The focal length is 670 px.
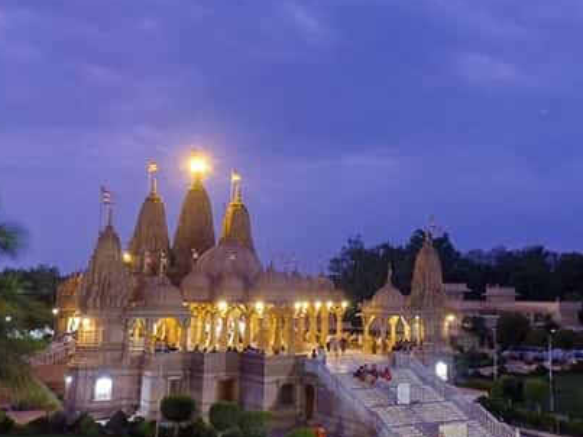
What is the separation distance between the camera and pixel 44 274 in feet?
241

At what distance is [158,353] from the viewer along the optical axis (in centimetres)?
3141

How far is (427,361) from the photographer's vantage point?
34.7m

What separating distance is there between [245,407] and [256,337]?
11.0 m

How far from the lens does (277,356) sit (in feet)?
101

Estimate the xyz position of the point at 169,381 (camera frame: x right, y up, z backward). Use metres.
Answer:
(-5.43, -7.47, -31.54)

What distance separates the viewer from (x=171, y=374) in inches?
1239

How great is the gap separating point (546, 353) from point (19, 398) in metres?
52.9

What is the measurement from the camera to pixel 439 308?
119 feet

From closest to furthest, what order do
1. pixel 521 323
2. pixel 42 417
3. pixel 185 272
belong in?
pixel 42 417, pixel 185 272, pixel 521 323

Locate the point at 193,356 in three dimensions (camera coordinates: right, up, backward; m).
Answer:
(-4.41, -6.40, -31.71)

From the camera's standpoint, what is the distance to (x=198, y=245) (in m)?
40.4

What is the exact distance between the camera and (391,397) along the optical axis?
28.5 m

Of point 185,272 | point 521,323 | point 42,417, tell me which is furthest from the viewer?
point 521,323

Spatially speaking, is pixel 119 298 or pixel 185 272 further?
pixel 185 272

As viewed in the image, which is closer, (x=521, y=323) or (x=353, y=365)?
(x=353, y=365)

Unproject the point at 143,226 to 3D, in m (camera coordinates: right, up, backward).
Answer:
(-8.22, -0.52, -39.84)

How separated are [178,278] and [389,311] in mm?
12151

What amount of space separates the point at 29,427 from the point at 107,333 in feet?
17.4

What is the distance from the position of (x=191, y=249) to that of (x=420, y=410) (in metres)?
17.9

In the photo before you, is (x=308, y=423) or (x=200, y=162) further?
(x=200, y=162)

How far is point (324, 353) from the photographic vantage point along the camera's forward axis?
33.4 meters

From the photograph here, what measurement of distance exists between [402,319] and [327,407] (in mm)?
9241
